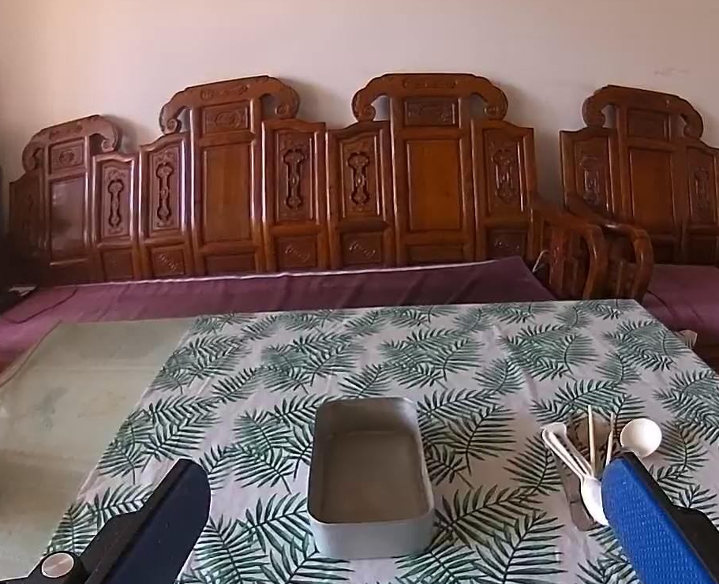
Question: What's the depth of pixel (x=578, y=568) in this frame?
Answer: The camera's distance to pixel (x=578, y=568) comes out to 37.5 centimetres.

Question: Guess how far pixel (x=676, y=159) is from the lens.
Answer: Pixel (x=676, y=159) sits 148.2 centimetres from the camera.

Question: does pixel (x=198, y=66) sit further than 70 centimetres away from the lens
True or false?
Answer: True

